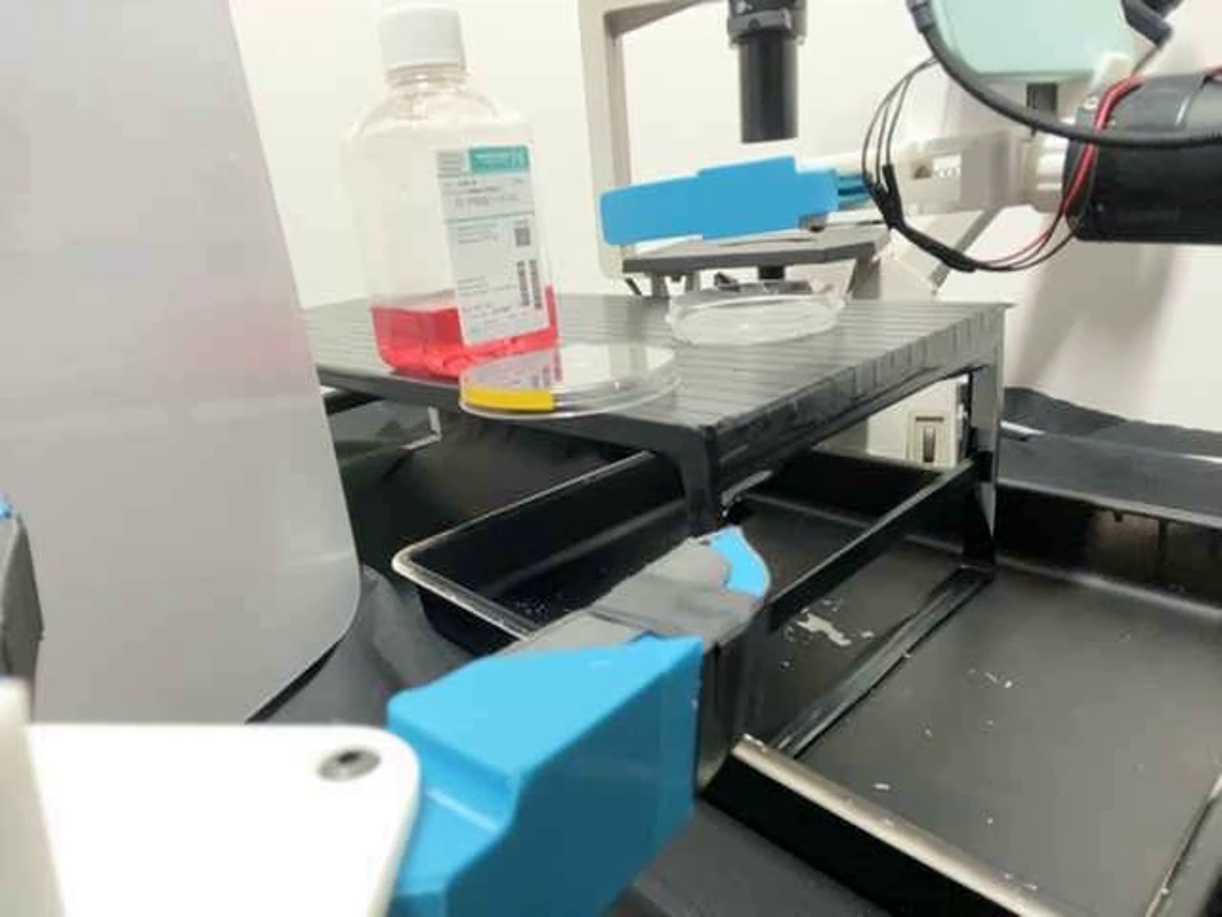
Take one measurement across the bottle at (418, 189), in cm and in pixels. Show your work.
Physical span ≈ 8.6 cm
Edge pixels: (351, 200), (532, 172)
Apparent span = √((532 − 351)² + (200 − 172)²) = 183 px
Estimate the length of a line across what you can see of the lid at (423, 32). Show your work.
Physical span ≈ 3.6 cm
Edge pixels: (381, 36), (461, 30)
Apparent span = √((461 − 381)² + (36 − 30)²) = 80 px
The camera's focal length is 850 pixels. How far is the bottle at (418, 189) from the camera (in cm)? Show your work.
Distance from the camera = focal length × physical span / apparent span = 850 × 8.6 / 183 = 39.9 cm
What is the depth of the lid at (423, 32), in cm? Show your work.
Distance from the camera = focal length × physical span / apparent span = 850 × 3.6 / 80 = 38.2 cm
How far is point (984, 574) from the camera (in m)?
0.479
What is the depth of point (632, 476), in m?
0.591
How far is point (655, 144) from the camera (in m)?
0.966
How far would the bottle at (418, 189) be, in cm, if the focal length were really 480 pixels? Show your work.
Distance from the camera = focal length × physical span / apparent span = 480 × 8.6 / 183 = 22.6 cm
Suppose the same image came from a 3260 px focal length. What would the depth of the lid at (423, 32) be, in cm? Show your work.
Distance from the camera = focal length × physical span / apparent span = 3260 × 3.6 / 80 = 146.7 cm
